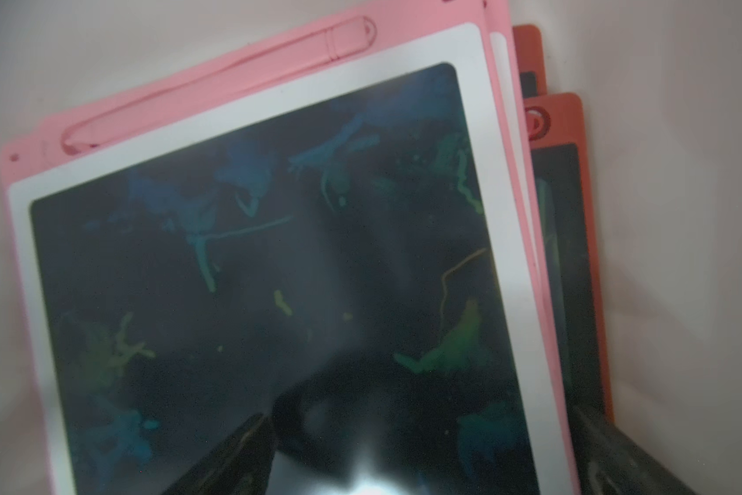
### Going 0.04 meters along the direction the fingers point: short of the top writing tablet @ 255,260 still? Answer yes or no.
no

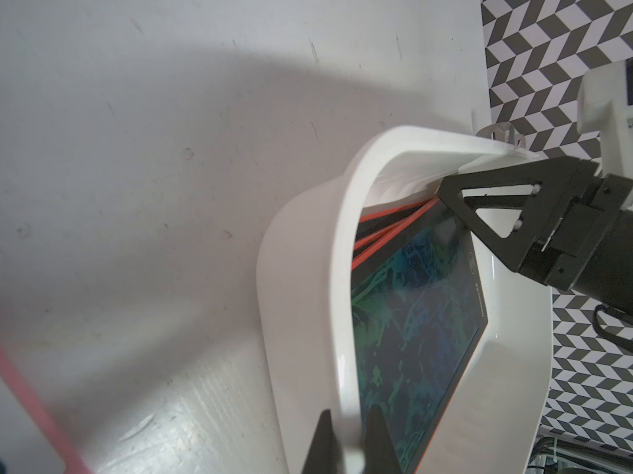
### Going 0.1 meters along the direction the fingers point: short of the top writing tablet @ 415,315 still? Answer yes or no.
no

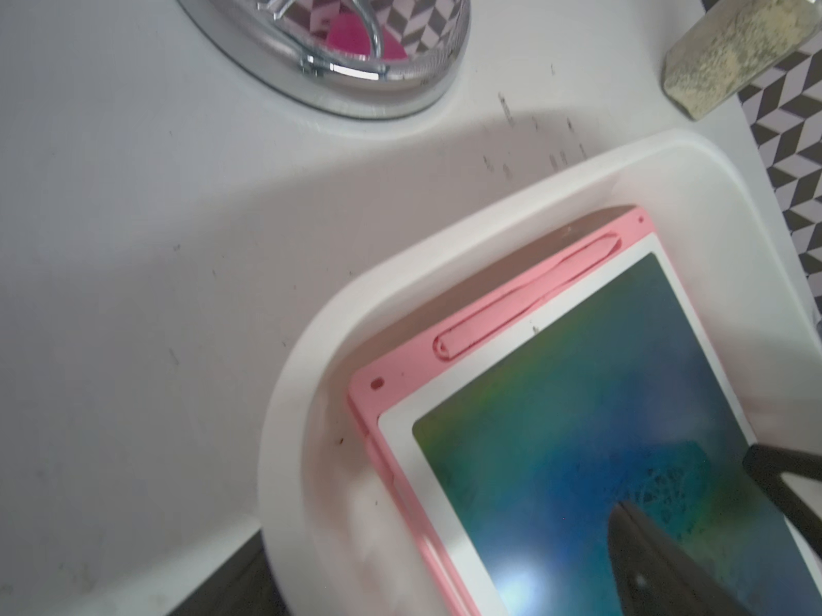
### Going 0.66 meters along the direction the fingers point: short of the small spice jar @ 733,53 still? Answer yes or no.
no

